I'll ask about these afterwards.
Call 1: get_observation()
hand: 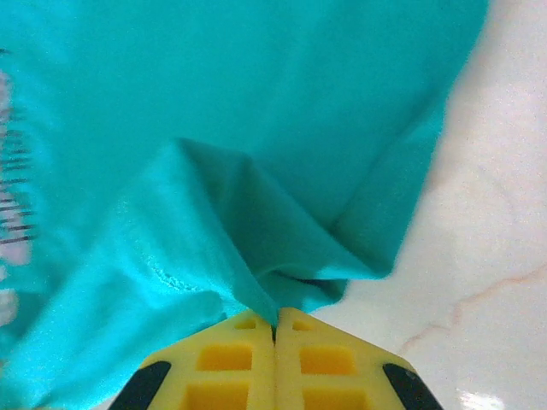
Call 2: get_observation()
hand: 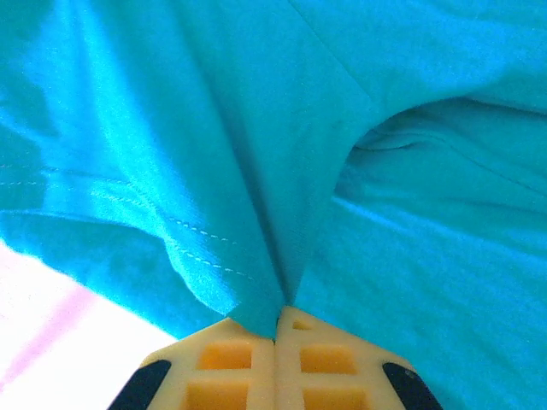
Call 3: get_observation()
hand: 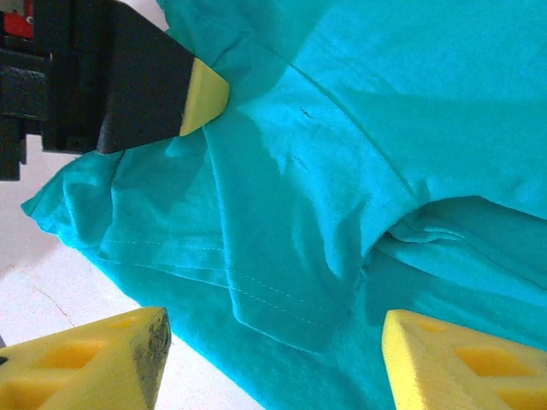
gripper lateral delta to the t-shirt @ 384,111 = 4.3 centimeters to the right.
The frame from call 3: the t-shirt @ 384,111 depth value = 13.3 centimeters.
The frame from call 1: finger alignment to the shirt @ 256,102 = 1.0 centimeters to the left / 4.2 centimeters up.
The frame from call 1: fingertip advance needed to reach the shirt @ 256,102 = 10.4 centimeters.
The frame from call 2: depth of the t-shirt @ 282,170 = 9.9 centimeters.
